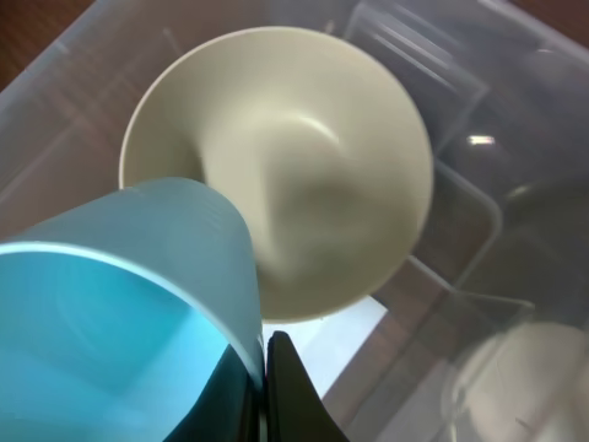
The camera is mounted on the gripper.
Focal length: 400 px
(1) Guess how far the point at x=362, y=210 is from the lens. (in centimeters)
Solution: 26.2 centimeters
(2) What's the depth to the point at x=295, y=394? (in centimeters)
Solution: 6.7 centimeters
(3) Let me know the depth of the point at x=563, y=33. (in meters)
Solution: 0.354 meters
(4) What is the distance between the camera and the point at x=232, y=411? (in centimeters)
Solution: 6.3 centimeters
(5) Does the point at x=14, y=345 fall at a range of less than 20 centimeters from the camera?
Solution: Yes
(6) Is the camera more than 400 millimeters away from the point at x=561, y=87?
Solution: No
